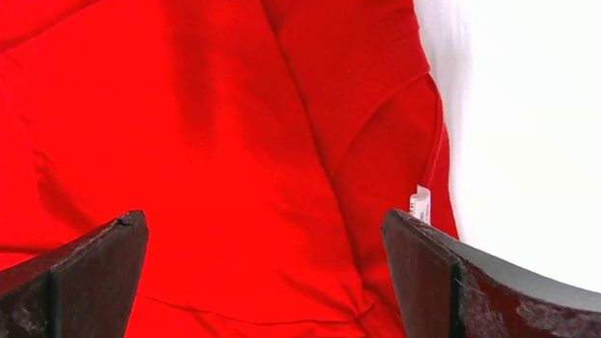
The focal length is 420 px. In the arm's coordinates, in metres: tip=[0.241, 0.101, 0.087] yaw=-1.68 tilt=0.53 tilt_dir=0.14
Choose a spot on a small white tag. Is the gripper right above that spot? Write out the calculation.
Small white tag: pixel (420, 198)
Where the gripper would land: (288, 147)
Gap right in the image ~ 0.071 m
Gap up in the image ~ -0.024 m
Image right, in the arm's axes = (cos(yaw), sin(yaw)) = (cos(-1.68), sin(-1.68)) = (-0.109, -0.994)
Image up, in the arm's axes = (-sin(yaw), cos(yaw)) = (0.994, -0.109)
Move = gap right * image right + gap up * image up = 0.071 * (-0.109, -0.994) + (-0.024) * (0.994, -0.109) = (-0.032, -0.068) m
Target = tip + move = (0.241, 0.101) + (-0.032, -0.068) = (0.209, 0.033) m
Length of the move = sqrt((-0.032)**2 + (-0.068)**2) = 0.075 m
Lined up (within 0.02 m)? 0.075 >= 0.02, so no
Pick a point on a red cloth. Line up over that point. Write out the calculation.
Red cloth: pixel (106, 72)
Where the gripper would land: (288, 147)
Gap right in the image ~ -0.100 m
Gap up in the image ~ 0.039 m
Image right, in the arm's axes = (cos(yaw), sin(yaw)) = (cos(-1.68), sin(-1.68)) = (-0.109, -0.994)
Image up, in the arm's axes = (-sin(yaw), cos(yaw)) = (0.994, -0.109)
Move = gap right * image right + gap up * image up = -0.100 * (-0.109, -0.994) + 0.039 * (0.994, -0.109) = (0.050, 0.095) m
Target = tip + move = (0.241, 0.101) + (0.050, 0.095) = (0.291, 0.196) m
Length of the move = sqrt(0.050**2 + 0.095**2) = 0.107 m
Lined up before the move (within 0.02 m)? 0.107 >= 0.02, so no
